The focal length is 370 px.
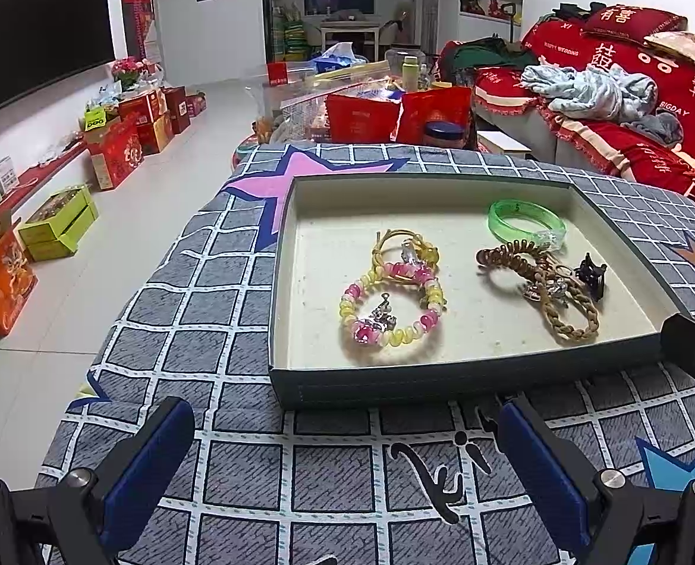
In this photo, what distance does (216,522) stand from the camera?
132mm

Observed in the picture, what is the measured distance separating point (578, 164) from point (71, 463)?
1649 millimetres

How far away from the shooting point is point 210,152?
2.058 metres

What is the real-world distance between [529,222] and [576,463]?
11.86 inches

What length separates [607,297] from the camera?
241 mm

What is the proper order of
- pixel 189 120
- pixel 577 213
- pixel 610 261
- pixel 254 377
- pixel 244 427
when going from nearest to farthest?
pixel 244 427 < pixel 254 377 < pixel 610 261 < pixel 577 213 < pixel 189 120

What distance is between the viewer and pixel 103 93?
1965mm

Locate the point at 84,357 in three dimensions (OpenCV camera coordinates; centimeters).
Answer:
(-78.2, 21.5, 87.2)

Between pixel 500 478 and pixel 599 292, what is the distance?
0.549 ft

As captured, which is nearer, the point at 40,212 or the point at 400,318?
the point at 400,318

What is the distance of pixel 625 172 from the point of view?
94.3 centimetres

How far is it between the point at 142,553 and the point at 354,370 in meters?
0.137

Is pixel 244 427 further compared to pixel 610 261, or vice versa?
pixel 610 261

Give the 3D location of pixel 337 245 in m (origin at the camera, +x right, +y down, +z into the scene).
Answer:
(-0.007, -0.029, 0.290)

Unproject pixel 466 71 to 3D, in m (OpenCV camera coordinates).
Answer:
(0.845, -1.510, 2.213)

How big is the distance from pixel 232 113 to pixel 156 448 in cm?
320.9

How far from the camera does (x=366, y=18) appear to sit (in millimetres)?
4520

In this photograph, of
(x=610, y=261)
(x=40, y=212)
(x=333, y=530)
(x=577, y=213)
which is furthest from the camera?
(x=40, y=212)

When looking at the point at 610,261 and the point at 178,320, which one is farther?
the point at 610,261

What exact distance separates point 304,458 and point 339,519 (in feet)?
0.114

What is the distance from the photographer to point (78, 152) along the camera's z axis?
59.96 inches

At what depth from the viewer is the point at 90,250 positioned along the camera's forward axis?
4.220ft

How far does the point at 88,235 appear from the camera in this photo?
1.377m
